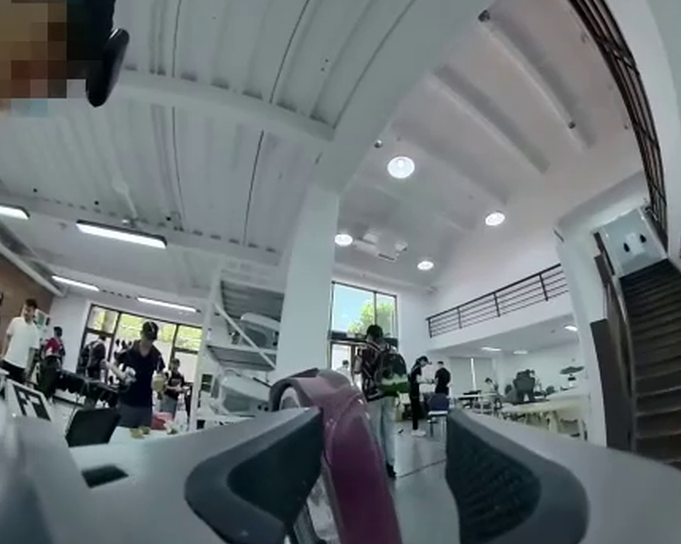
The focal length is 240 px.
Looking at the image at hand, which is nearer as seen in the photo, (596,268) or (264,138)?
(264,138)

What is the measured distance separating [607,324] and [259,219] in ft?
11.225

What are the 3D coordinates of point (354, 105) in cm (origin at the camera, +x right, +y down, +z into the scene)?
(5.7, -106.1, 138.8)

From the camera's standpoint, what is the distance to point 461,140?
5065 mm

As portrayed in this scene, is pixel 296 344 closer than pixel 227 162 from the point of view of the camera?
Yes

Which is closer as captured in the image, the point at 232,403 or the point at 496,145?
the point at 232,403

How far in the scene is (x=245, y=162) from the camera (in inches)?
78.67

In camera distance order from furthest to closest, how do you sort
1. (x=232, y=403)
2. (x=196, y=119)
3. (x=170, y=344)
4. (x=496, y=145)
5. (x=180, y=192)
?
(x=170, y=344), (x=496, y=145), (x=180, y=192), (x=196, y=119), (x=232, y=403)

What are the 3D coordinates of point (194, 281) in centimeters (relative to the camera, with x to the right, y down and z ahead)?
(-273.7, 13.9, 429.3)

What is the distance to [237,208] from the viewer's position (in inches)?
99.75

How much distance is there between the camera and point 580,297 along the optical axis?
135.6cm

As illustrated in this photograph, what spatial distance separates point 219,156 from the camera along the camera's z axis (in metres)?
1.930

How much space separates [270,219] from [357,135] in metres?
1.535

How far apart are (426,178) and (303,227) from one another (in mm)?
5463

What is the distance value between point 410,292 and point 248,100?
7.958 m

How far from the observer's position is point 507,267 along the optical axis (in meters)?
5.956

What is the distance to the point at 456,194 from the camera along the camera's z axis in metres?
6.341

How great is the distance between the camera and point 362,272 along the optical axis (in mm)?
8428

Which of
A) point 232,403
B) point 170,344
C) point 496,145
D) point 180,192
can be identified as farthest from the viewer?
point 170,344

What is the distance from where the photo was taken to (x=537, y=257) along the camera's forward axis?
16.998 ft

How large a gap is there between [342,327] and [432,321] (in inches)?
124.97

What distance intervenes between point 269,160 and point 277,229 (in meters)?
0.969

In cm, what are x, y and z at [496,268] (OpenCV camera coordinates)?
(464.7, -16.8, 629.1)
